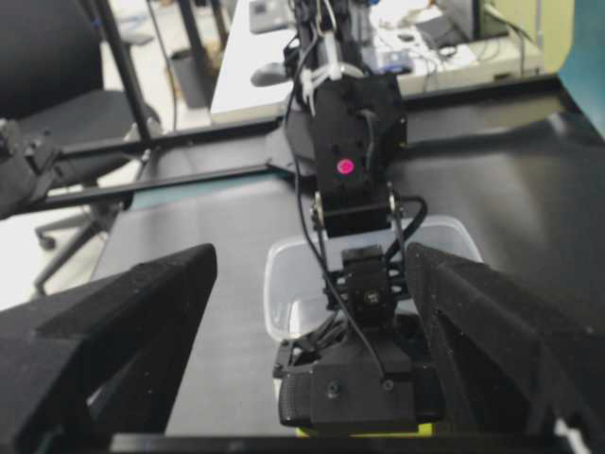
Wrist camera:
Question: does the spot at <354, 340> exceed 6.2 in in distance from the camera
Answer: Yes.

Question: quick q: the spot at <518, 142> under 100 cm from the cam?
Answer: Yes.

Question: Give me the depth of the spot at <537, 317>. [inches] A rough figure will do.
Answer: 4 in.

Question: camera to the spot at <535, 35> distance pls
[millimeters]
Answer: 1090 mm.

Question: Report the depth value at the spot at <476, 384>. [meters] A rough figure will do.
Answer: 0.12 m.

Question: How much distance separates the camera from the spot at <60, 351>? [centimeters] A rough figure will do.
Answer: 9 cm.

